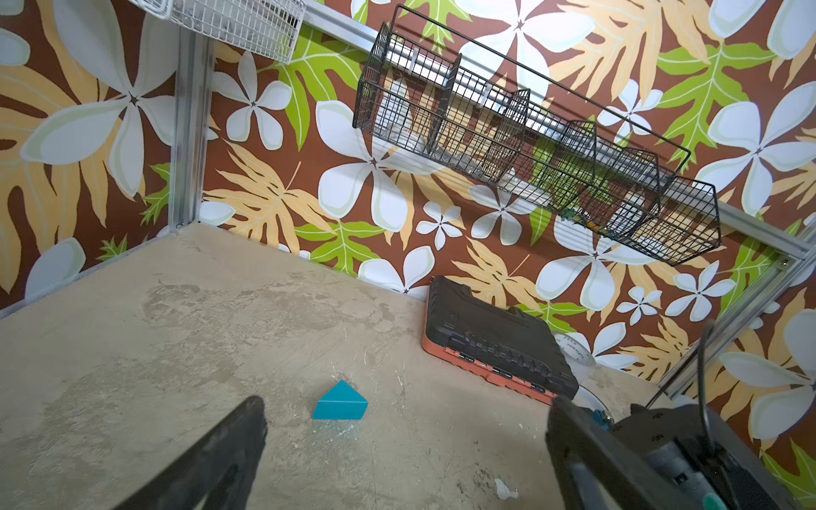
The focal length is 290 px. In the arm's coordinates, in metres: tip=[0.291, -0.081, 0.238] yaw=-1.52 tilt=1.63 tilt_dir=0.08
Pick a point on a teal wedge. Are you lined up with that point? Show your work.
Teal wedge: at (341, 402)
Spot straight below the gripper: below the picture
Error right in the picture ≈ 0.005 m
Error up in the picture ≈ 0.167 m
Picture right, in the arm's axes = (cos(yaw), sin(yaw)) = (cos(-1.52), sin(-1.52)) = (0.051, -0.999)
Picture up, in the arm's axes = (-sin(yaw), cos(yaw)) = (0.999, 0.051)
Move = error right × picture right + error up × picture up = 0.005 × (0.051, -0.999) + 0.167 × (0.999, 0.051) = (0.167, 0.004) m
Goal = tip + move = (0.291, -0.081) + (0.167, 0.004) = (0.458, -0.077) m
Distance to move = √(0.167² + 0.004²) = 0.167 m
Lined up (within 0.02 m)? 0.167 ≥ 0.02, so no
